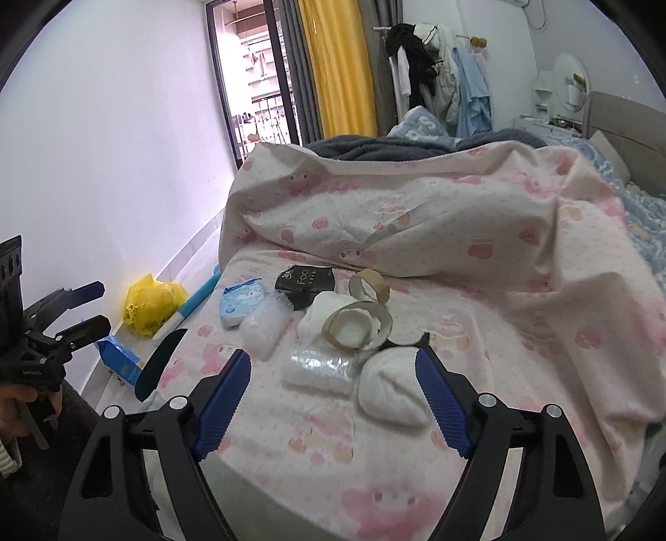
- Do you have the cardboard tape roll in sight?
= Yes.
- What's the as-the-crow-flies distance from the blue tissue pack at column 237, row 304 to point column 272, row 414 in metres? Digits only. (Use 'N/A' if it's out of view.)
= 0.142
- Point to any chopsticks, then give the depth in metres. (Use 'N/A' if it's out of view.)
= N/A
